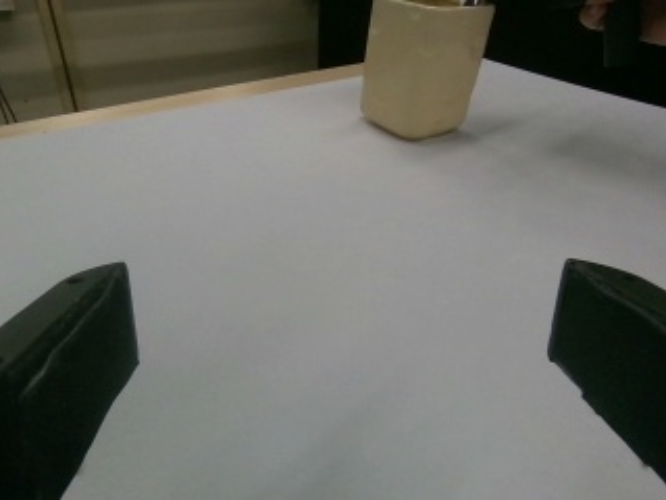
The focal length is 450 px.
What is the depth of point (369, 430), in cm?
17.8
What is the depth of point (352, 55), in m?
1.343
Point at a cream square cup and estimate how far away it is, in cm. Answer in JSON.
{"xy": [427, 34], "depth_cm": 35.0}
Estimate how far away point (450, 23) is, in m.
0.346
